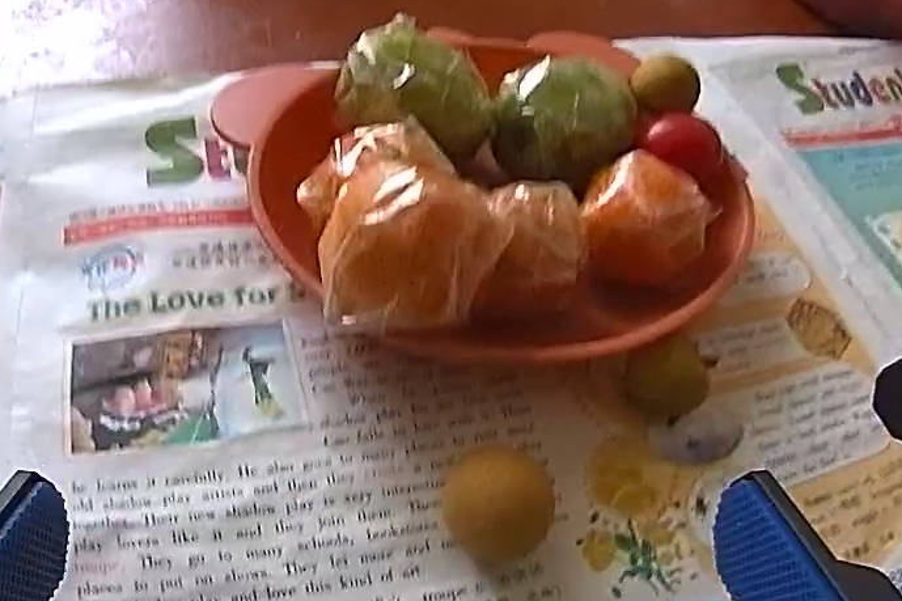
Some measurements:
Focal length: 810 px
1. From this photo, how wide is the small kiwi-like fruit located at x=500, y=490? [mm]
Approximately 26 mm.
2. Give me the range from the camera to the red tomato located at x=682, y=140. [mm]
It's 243 mm away.
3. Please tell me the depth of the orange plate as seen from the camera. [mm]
The depth is 241 mm.
